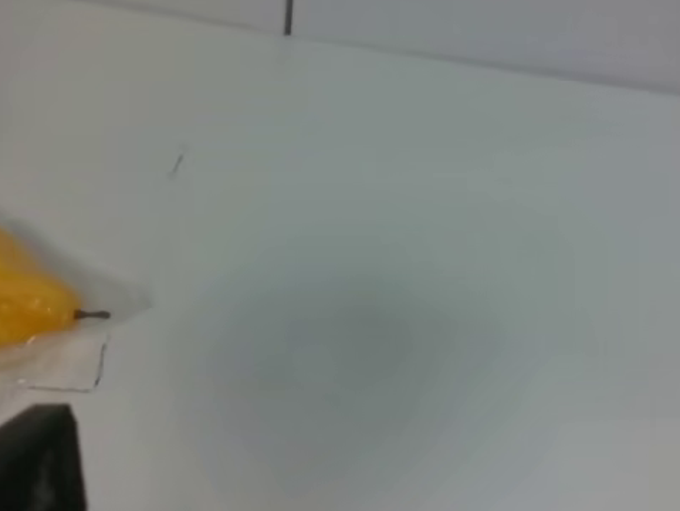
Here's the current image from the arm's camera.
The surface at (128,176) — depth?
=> Approximately 59.1cm
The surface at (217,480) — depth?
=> Approximately 44.7cm
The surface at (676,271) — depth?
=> Approximately 57.7cm
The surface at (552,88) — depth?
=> Approximately 71.0cm
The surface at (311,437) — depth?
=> Approximately 46.7cm
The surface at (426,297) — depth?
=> Approximately 54.2cm
